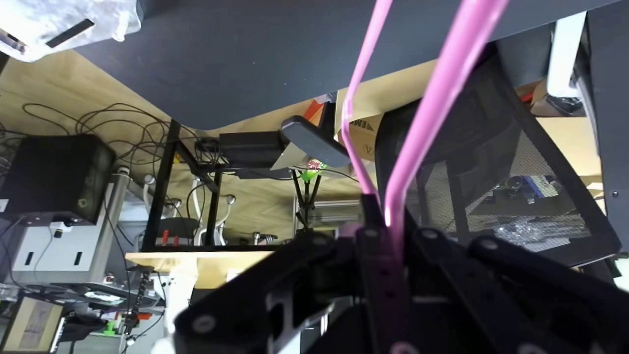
Can you tell how far the point at (508,71) is from the camera in mm? Answer in JSON.

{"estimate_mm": 736}

the depth at the point at (201,81) in mm? Answer in JSON.

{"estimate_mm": 606}

Please tell me the depth of the point at (114,86) as seen from the camera. Use mm. Answer in JSON.

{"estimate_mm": 1783}

Say the depth of the point at (396,46). Use mm. Answer in JSON.

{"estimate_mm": 531}

